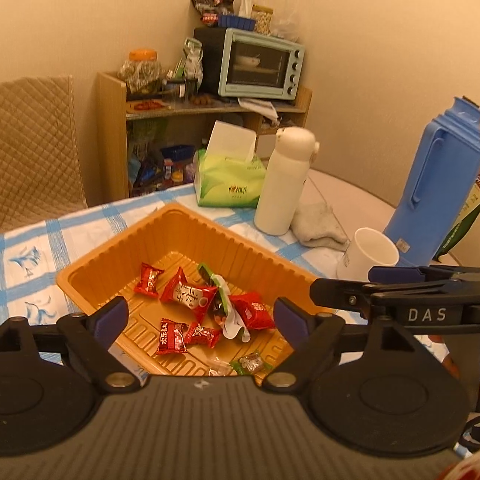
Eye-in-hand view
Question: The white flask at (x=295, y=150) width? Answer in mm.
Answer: 65mm.

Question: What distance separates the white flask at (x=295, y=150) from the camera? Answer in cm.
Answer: 39.0cm.

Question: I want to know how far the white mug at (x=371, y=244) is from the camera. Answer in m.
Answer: 0.393m.

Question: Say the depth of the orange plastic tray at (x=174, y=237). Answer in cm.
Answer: 42.4cm.

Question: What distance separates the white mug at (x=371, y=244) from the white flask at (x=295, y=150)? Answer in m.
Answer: 0.199m.

